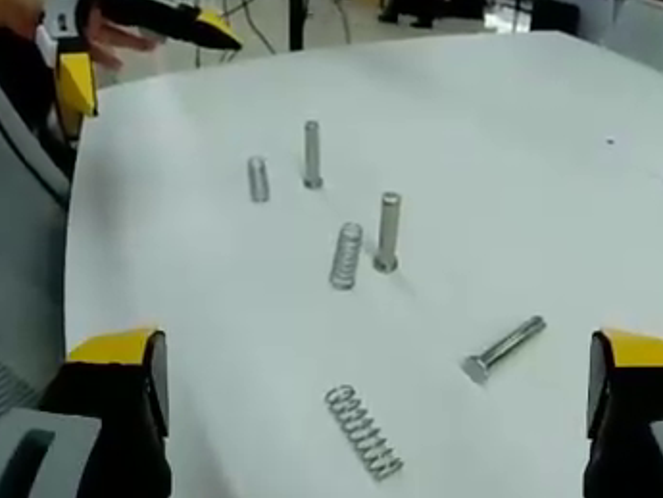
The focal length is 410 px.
What distance is the surface at (381, 166) from the camera at? (in inches)
About 14.9 inches.
For the surface at (533, 74) and the surface at (156, 368), whose distance to the camera is larger?
The surface at (533, 74).
depth of the surface at (287, 487)
(in inches)
About 6.6 inches.
Calculate the distance from the surface at (156, 368) to the surface at (621, 89). (in inches)
About 32.6 inches.
dist the surface at (571, 316) to the surface at (287, 487)? (in inches)
About 7.8 inches.
What's the camera depth reading for the surface at (621, 89)? (in inches)
About 22.9 inches.
Can you measure the surface at (354, 200) to the surface at (381, 166)? (in inches)
About 2.5 inches.
Give the depth of the surface at (354, 200) relative to the camera. (in inches)
About 13.3 inches.
